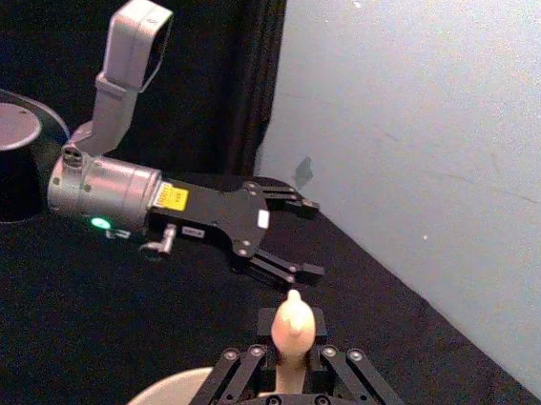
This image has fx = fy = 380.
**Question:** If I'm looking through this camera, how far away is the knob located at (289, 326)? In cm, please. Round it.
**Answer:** 14cm

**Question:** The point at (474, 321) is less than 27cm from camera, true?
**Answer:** no

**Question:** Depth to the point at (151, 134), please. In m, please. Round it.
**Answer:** 0.89m

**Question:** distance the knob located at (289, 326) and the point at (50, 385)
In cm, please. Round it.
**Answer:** 24cm

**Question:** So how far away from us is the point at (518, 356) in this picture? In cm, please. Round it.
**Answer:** 40cm

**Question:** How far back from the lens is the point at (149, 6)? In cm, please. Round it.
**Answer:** 21cm

